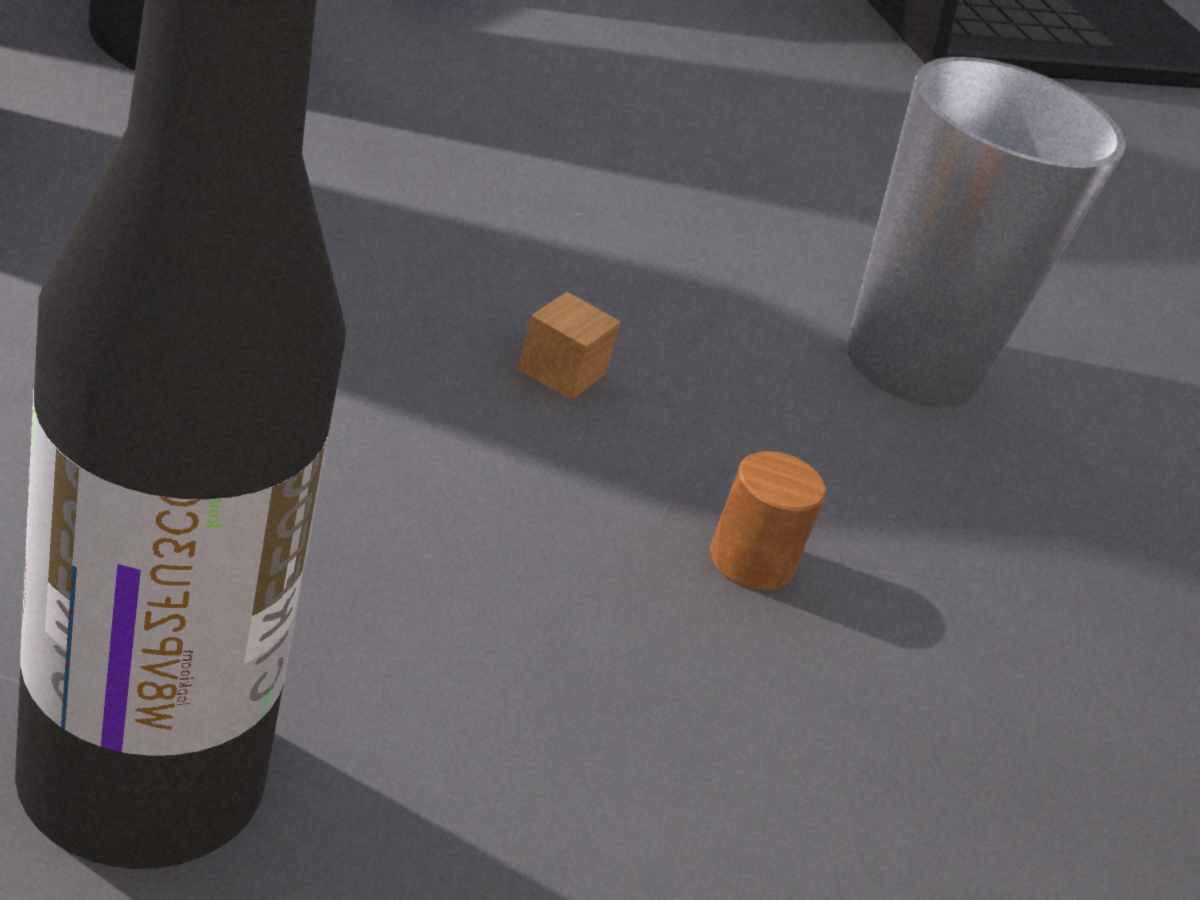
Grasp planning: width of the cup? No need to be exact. The width across the cup works out to 64mm.
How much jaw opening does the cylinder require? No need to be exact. Edge to edge, the cylinder spans 27mm.
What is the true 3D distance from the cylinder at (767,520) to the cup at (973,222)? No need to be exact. The vector from the cylinder at (767,520) to the cup at (973,222) has a length of 141mm.
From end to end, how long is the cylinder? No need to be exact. The estimated length of the cylinder is 42mm.
